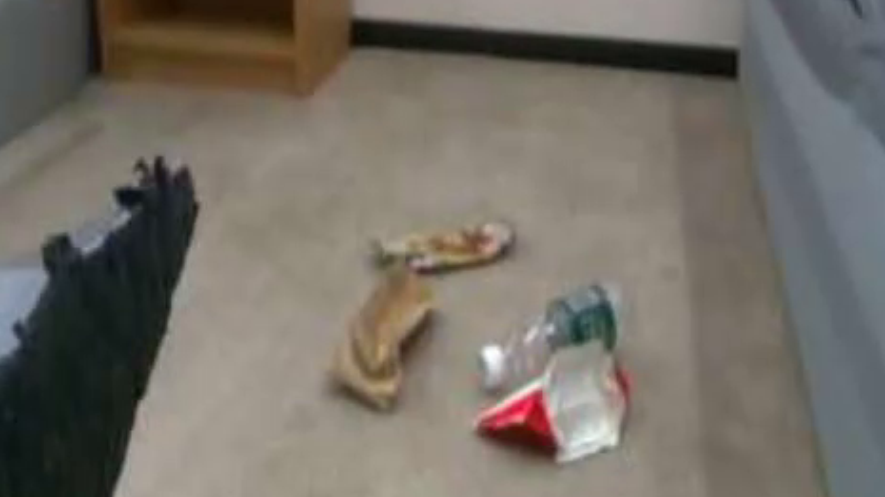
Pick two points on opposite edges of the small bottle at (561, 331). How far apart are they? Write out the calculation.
Actual size ≈ 15.9 cm
Edges: (480, 363), (621, 309)
Apparent size = √((621 - 480)² + (363 - 309)²) = 151 px
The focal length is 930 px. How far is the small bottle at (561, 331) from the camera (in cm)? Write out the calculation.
Distance from the camera = focal length × actual size / apparent size = 930 × 15.9 / 151 = 97.9 cm
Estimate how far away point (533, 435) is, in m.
0.905
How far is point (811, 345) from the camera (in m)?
0.931
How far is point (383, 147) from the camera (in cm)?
154.4
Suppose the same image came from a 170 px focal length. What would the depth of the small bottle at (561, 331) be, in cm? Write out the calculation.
Distance from the camera = focal length × actual size / apparent size = 170 × 15.9 / 151 = 17.9 cm
